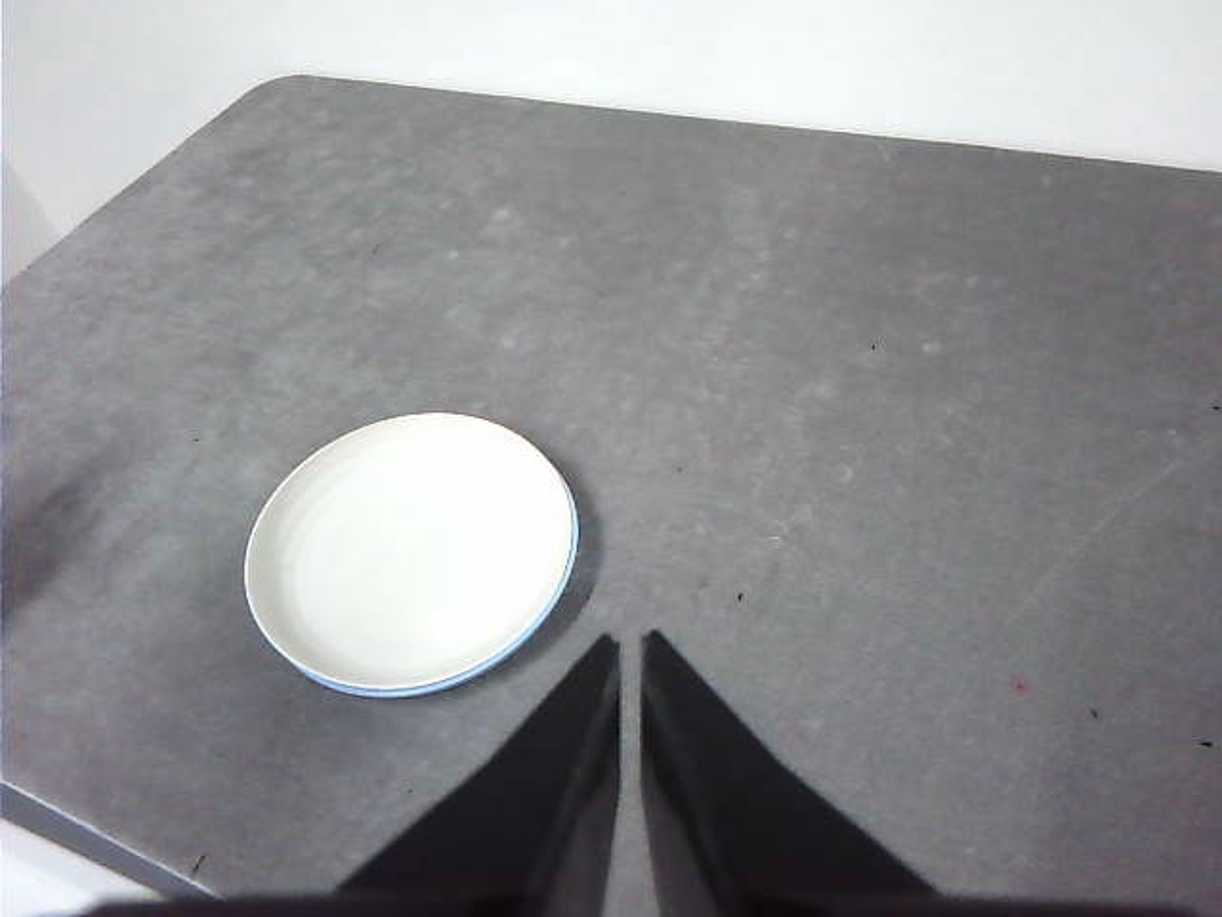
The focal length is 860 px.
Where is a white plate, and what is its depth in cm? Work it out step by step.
Position in the image: (413, 549)
Edges: (298, 666), (525, 439)
Span in the image = √((525 - 298)² + (666 - 439)²) = 321 px
Actual span ≈ 19.7 cm
Distance = focal length · actual span / span in the image = 860 · 19.7 / 321 = 52.8 cm
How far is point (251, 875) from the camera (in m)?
0.45
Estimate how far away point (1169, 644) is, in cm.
47.3
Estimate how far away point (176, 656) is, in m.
0.54
